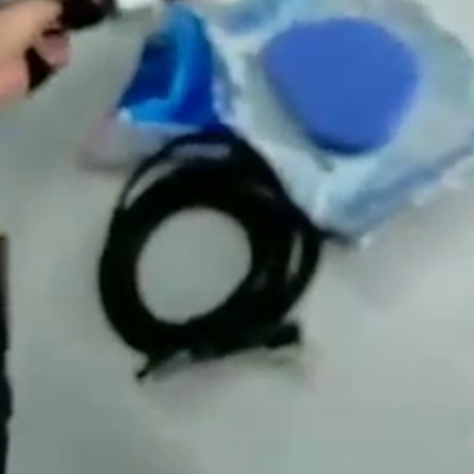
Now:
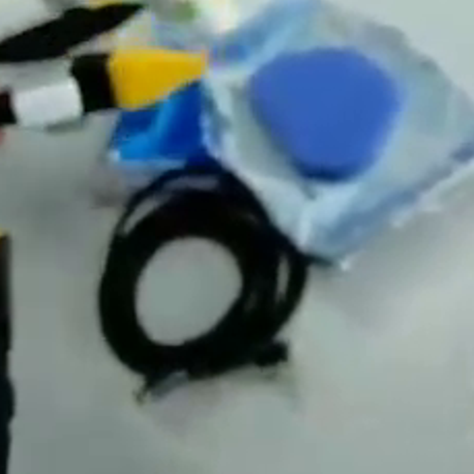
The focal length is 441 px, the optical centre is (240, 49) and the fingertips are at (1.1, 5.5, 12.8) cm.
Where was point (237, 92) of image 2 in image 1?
[250, 59]
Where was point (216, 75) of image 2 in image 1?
[229, 41]
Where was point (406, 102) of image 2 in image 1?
[427, 77]
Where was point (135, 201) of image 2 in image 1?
[141, 170]
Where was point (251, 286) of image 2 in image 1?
[261, 263]
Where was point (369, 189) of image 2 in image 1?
[387, 164]
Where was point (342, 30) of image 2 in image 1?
[360, 0]
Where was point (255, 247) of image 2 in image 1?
[266, 221]
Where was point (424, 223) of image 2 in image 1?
[446, 201]
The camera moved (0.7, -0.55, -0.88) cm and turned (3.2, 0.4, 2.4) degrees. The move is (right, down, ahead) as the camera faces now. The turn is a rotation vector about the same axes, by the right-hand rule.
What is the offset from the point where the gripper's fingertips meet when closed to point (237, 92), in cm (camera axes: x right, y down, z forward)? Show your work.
Match in image 1: (250, 59)
Lens distortion: small
With the camera's turn undone = (250, 59) rotated by (-3.2, -0.4, -2.4) degrees = (248, 83)
Parallax in x = 248 − 237 = 11 px
Pixels from centre = 248 − 240 = 8 px
Depth = (focal length × move right − pixels from centre × move ahead) / parallax = (441 × 0.7 − 8 × (-0.88)) / 11 = (308.7 − (-7.04)) / 11 = 315.74 / 11 = 28.7 cm
Right of the camera = (x − centre x) × depth / focal length = (237 − 240) × 28.7 / 441 = -0.2 cm
Down from the camera = (y − centre y) × depth / focal length = (92 − 49) × 28.7 / 441 = 2.8 cm
Offset = (right, down, depth) − fingertips = (-0.2, 2.8, 28.7) − (1.1, 5.5, 12.8) = (-1.3, -2.7, 15.9) cm
If I closed now, would that point be between the fingertips? no
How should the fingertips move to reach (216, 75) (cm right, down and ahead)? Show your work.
Match in image 1: (229, 41)
Lens distortion: small
With the camera's turn undone = (229, 41) rotated by (-3.2, -0.4, -2.4) degrees = (226, 66)
Parallax in x = 226 − 216 = 10 px
Pixels from centre = 226 − 240 = -14 px
Depth = (focal length × move right − pixels from centre × move ahead) / parallax = (441 × 0.7 − (-14) × (-0.88)) / 10 = (308.7 − 12.32) / 10 = 296.38 / 10 = 29.6 cm
Right of the camera = (x − centre x) × depth / focal length = (216 − 240) × 29.6 / 441 = -1.6 cm
Down from the camera = (y − centre y) × depth / focal length = (75 − 49) × 29.6 / 441 = 1.7 cm
Offset = (right, down, depth) − fingertips = (-1.6, 1.7, 29.6) − (1.1, 5.5, 12.8) = (-2.7, -3.8, 16.8) cm
If I closed now, would that point be between the fingertips? no
